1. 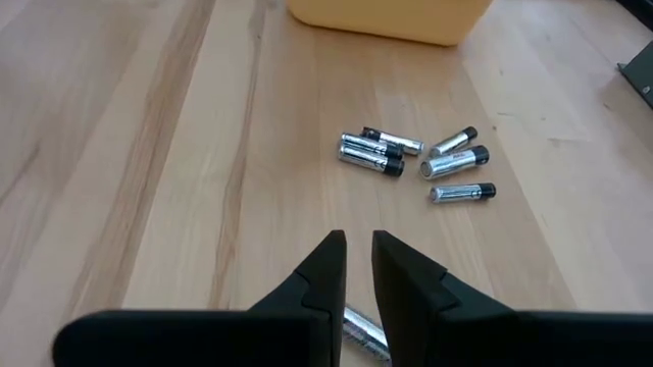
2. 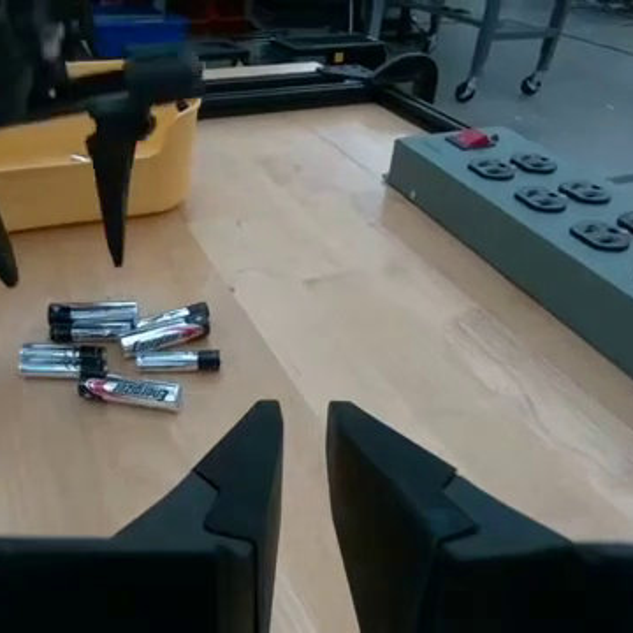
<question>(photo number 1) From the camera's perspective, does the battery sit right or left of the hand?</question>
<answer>right</answer>
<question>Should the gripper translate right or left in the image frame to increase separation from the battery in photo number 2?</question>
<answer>right</answer>
